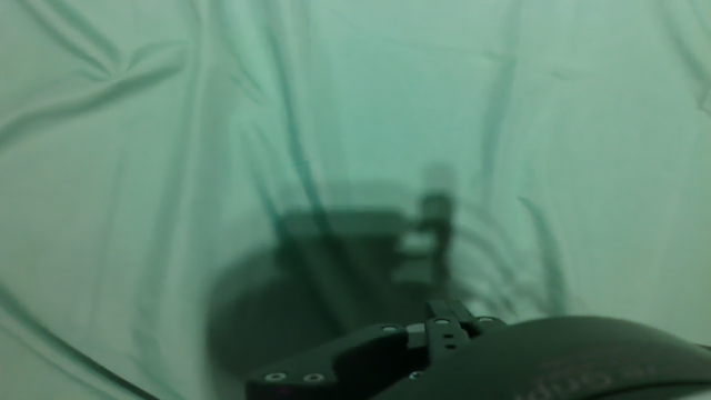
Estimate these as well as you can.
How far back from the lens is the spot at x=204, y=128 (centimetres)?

It's roughly 39.1 centimetres from the lens.

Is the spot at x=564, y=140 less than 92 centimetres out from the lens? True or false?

True

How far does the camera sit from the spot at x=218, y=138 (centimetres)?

About 39.4 centimetres.

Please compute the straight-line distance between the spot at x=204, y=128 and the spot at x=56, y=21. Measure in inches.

5.1 inches or so.

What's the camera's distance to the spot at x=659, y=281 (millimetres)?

455 millimetres from the camera.

